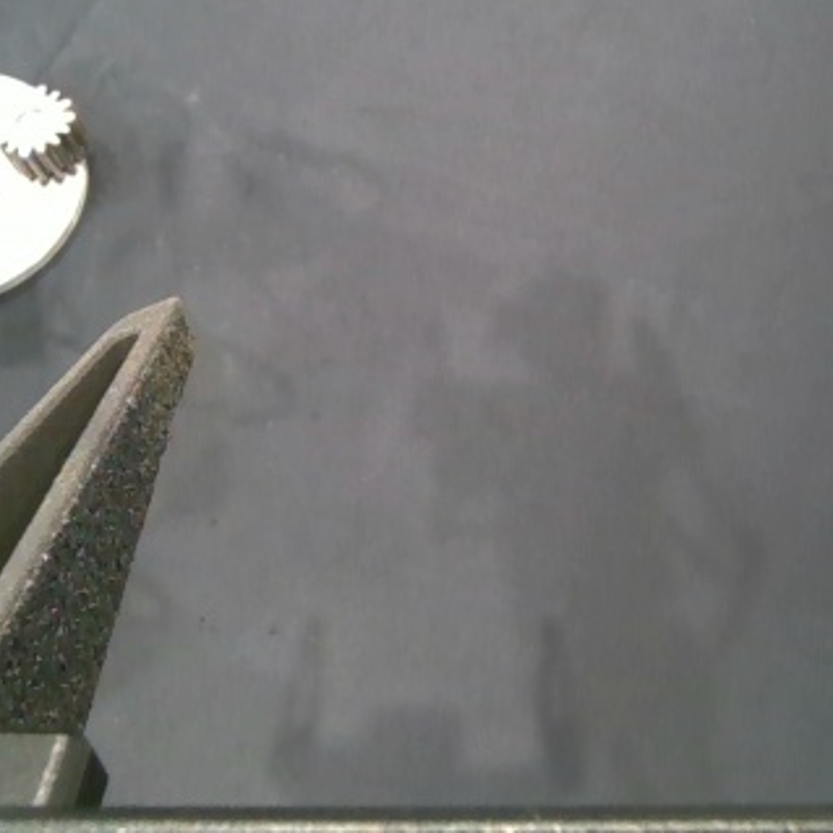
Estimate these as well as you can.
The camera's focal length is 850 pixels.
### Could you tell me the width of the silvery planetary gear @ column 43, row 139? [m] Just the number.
0.042

